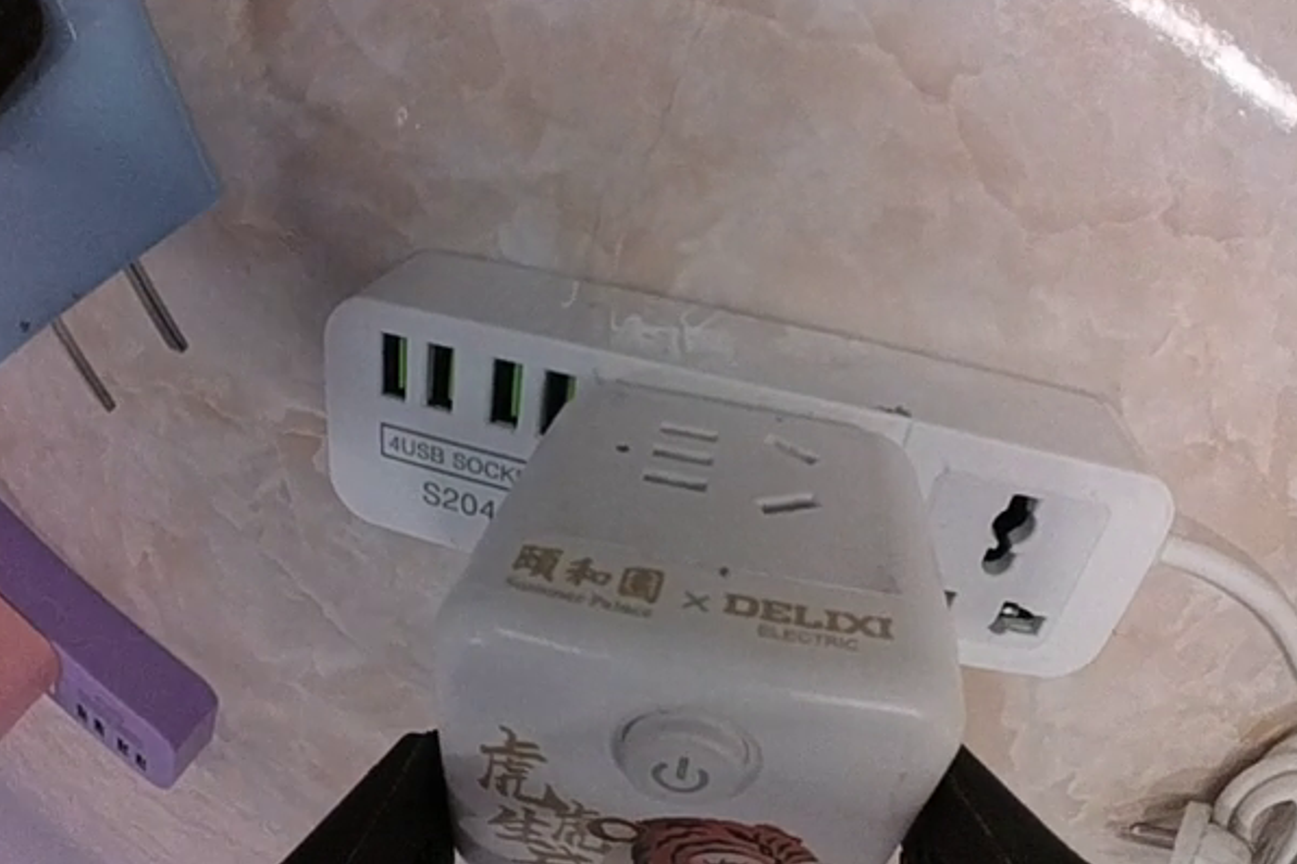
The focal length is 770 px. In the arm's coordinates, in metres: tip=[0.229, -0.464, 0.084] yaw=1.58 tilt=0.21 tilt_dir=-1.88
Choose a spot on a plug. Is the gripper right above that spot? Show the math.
Plug: pixel (1204, 862)
Spot straight below the gripper: (671, 767)
Offset right in the image ≈ 0.145 m
Offset up in the image ≈ -0.104 m
Image right, in the arm's axes = (cos(yaw), sin(yaw)) = (cos(1.58), sin(1.58)) = (-0.009, 1.000)
Image up, in the arm's axes = (-sin(yaw), cos(yaw)) = (-1.000, -0.009)
Move = offset right × image right + offset up × image up = 0.145 × (-0.009, 1.000) + (-0.104) × (-1.000, -0.009) = (0.103, 0.146) m
New position = tip + move = (0.229, -0.464) + (0.103, 0.146) = (0.332, -0.318) m
Distance to move = √(0.103² + 0.146²) = 0.179 m
Lined up (within 0.02 m)? 0.179 ≥ 0.02, so no
